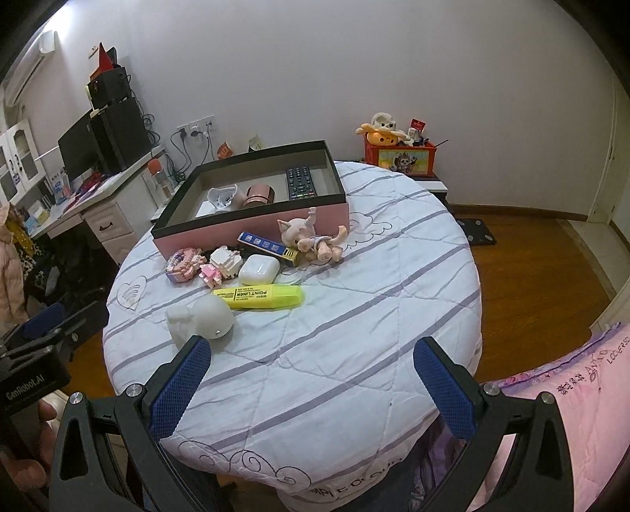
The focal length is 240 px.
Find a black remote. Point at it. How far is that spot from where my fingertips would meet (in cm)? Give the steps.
Where the fingertips would meet: pixel (312, 337), depth ≈ 12.9 cm
Black remote: pixel (300, 185), depth ≈ 38.8 cm
Forward = object depth − fingertip depth = 38.8 − 12.9 = 25.9 cm
Right of the fingertips ≈ -1.8 cm
Down from the fingertips ≈ -17.7 cm
Distance = √(forward² + right² + down²) = √(25.9² + (-1.8)² + (-17.7)²) = 31.4 cm
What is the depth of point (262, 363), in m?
0.205
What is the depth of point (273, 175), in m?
0.462
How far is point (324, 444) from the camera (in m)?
0.151
